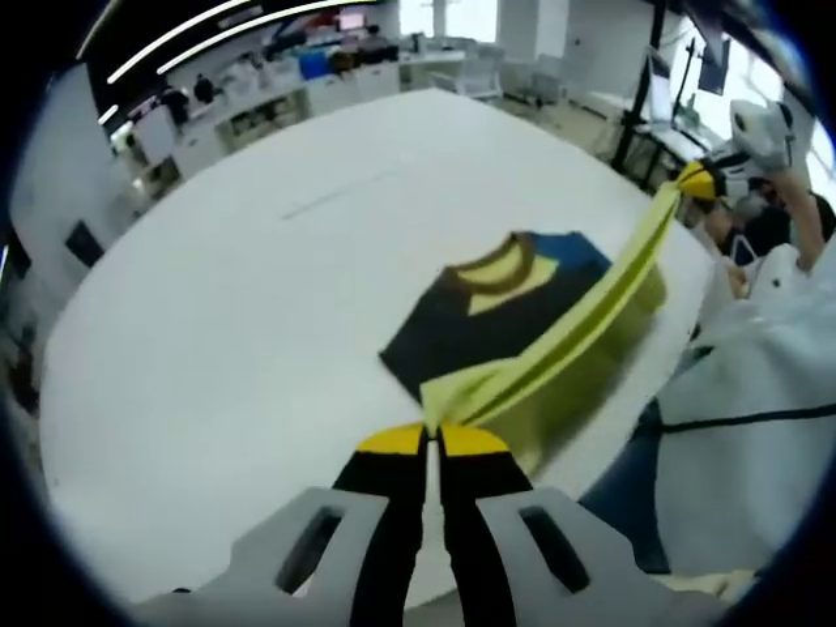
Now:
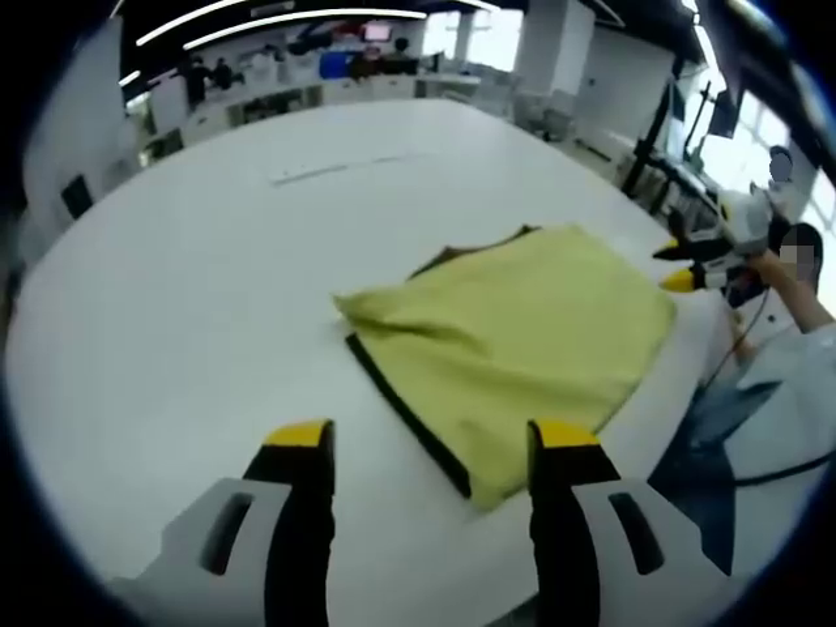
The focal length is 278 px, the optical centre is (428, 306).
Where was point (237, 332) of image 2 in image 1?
[289, 368]
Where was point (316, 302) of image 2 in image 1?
[350, 334]
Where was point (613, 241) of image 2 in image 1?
[604, 229]
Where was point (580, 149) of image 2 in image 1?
[575, 111]
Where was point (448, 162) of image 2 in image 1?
[443, 170]
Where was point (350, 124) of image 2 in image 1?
[343, 137]
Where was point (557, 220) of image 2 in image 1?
[548, 218]
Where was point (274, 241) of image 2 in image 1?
[301, 280]
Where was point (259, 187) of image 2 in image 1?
[272, 223]
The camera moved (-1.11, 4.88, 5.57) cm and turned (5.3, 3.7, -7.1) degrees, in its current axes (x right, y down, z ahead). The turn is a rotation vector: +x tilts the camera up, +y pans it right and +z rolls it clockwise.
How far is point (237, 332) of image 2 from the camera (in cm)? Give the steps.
In image 1: (289, 368)
Lens distortion: too large to triangulate
Estimated depth: about 20.1 cm
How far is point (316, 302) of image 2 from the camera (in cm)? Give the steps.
In image 1: (350, 334)
Lens distortion: small
Without the rotation = (350, 334) rotated by (-5.3, -3.7, 7.1) degrees = (325, 350)
Disparity in y = 350 - 302 = 48 px
Pixels from centre = 350 - 306 = 44 px
Depth = (focal length * move down - pixels from centre * move ahead) / disparity = (278 * 4.88 - 44 * 5.57) / 48 = (1356.64 - 245.08) / 48 = 1111.56 / 48 = 23.2 cm
